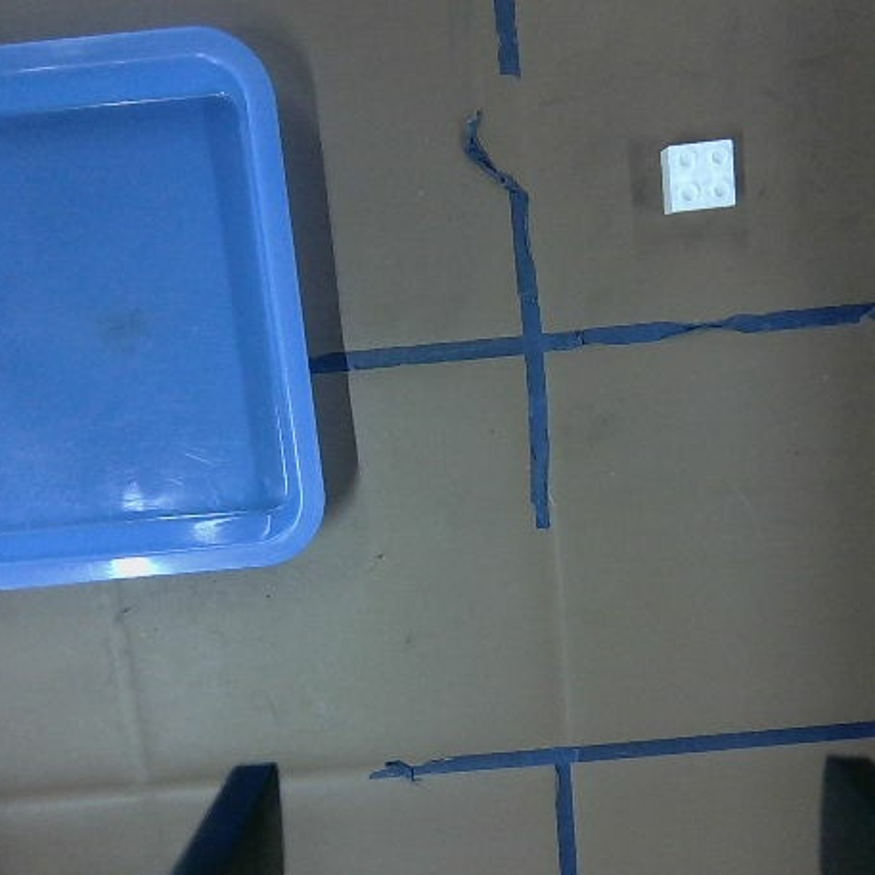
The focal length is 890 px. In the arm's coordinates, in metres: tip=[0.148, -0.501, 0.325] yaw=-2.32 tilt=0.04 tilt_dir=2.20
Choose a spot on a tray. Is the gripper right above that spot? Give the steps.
Tray: pixel (303, 381)
Where the gripper would land: (509, 485)
Gap right in the image ≈ -0.104 m
Gap up in the image ≈ 0.060 m
Image right, in the arm's axes = (cos(yaw), sin(yaw)) = (cos(-2.32), sin(-2.32)) = (-0.681, -0.732)
Image up, in the arm's axes = (-sin(yaw), cos(yaw)) = (0.732, -0.681)
Move = gap right × image right + gap up × image up = -0.104 × (-0.681, -0.732) + 0.060 × (0.732, -0.681) = (0.115, 0.035) m
Goal = tip + move = (0.148, -0.501) + (0.115, 0.035) = (0.263, -0.466) m
Distance to move = √(0.115² + 0.035²) = 0.120 m
Lined up (within 0.02 m)? 0.120 ≥ 0.02, so no
